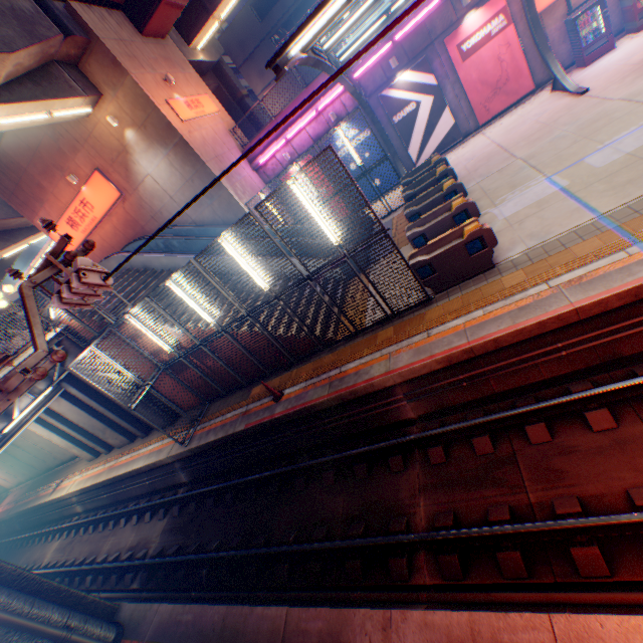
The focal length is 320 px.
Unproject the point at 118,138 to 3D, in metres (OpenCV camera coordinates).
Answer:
(-10.22, -9.21, 16.16)

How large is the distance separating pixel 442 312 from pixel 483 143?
39.1 ft

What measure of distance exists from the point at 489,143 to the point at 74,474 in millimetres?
28666

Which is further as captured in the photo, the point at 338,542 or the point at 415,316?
the point at 415,316

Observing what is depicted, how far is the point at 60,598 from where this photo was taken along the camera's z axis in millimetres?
7484

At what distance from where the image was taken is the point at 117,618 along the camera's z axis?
7.98 meters

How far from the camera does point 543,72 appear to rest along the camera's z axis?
15305 mm

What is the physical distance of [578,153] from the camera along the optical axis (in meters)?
9.77

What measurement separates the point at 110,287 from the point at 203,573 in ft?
27.8

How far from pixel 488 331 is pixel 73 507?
23308 millimetres

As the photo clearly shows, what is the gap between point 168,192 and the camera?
57.4 feet

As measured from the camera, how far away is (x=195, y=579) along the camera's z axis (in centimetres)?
898

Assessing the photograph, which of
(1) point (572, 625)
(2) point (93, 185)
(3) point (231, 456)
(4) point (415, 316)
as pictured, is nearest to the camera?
(1) point (572, 625)

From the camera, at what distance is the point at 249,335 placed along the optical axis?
11.4 metres

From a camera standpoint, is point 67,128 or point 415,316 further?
point 67,128

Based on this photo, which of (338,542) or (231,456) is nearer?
(338,542)

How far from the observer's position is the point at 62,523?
17.9 metres

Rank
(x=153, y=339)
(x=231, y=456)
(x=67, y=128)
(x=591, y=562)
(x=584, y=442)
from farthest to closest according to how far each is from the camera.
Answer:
(x=67, y=128) → (x=153, y=339) → (x=231, y=456) → (x=584, y=442) → (x=591, y=562)

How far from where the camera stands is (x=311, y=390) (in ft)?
32.0

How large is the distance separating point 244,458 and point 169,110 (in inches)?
645

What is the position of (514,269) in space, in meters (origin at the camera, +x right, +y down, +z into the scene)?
(4.76, -1.27, 7.91)

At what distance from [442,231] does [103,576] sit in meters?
16.8

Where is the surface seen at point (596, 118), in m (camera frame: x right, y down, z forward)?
(9.04, -6.69, 10.58)
